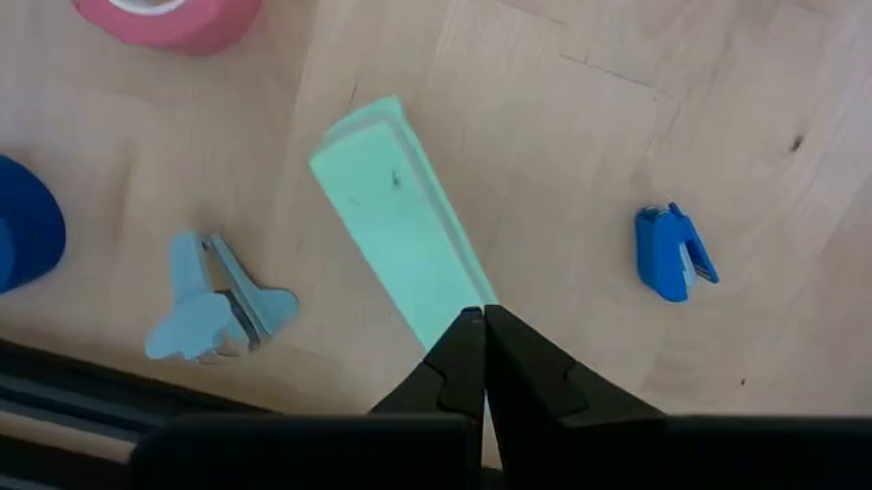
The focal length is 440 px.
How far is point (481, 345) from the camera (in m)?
0.08
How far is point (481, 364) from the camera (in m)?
0.07
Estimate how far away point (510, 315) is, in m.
0.10
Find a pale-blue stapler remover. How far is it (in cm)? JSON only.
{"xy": [211, 302], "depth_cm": 16.0}
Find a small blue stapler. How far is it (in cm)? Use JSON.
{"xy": [671, 255], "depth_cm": 17.3}
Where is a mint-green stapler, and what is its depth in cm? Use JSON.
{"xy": [397, 217], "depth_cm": 14.0}
